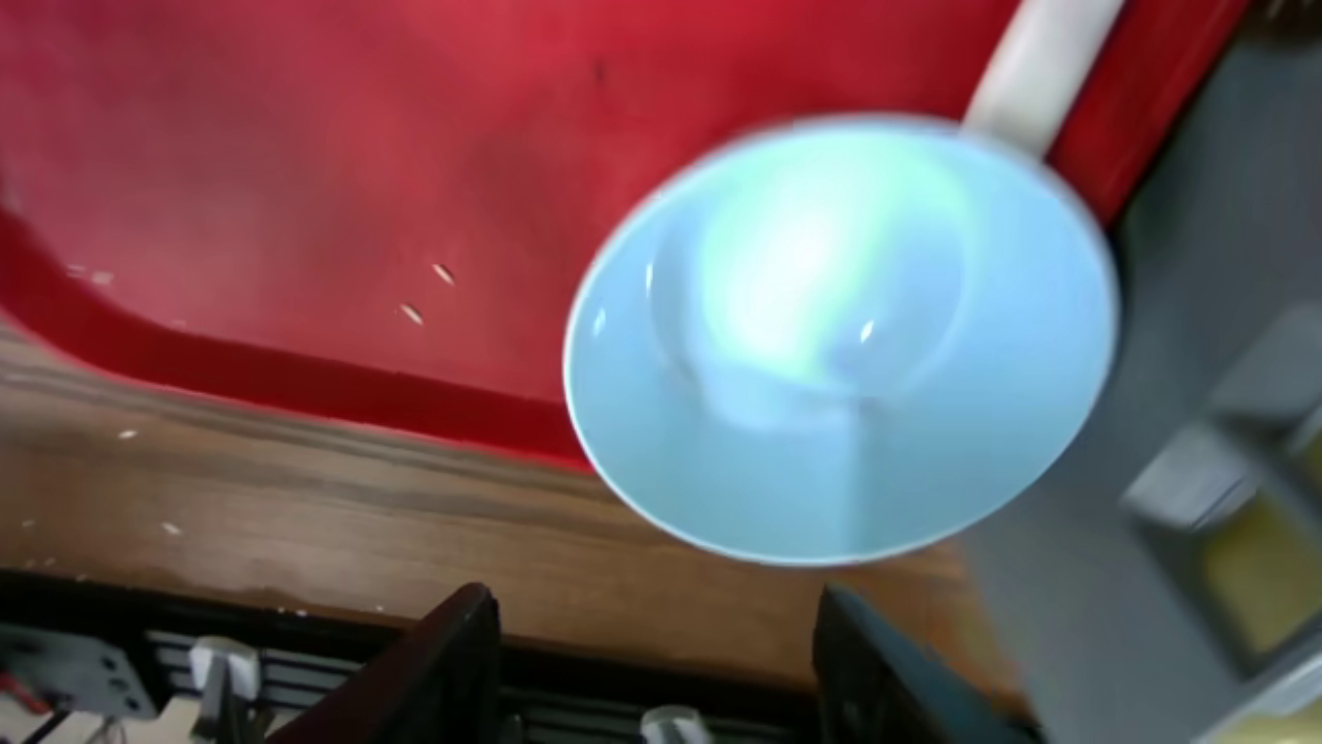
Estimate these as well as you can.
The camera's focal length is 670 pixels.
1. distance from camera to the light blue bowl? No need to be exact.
193 millimetres.
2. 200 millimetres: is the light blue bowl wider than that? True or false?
False.
